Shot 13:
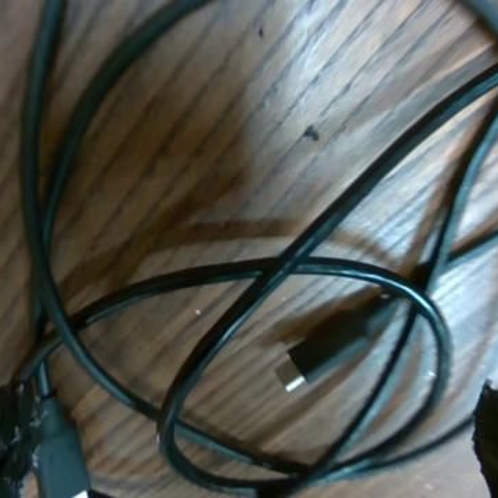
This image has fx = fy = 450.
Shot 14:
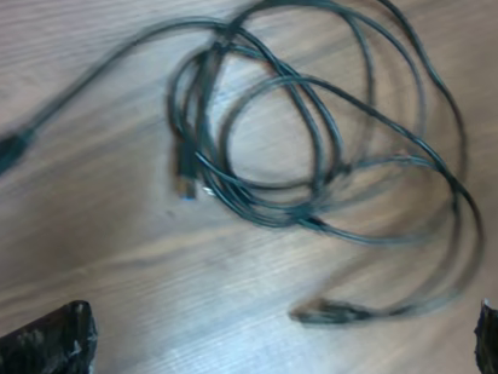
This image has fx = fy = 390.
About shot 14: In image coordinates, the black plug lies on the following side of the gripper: left.
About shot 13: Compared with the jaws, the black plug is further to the right in the image.
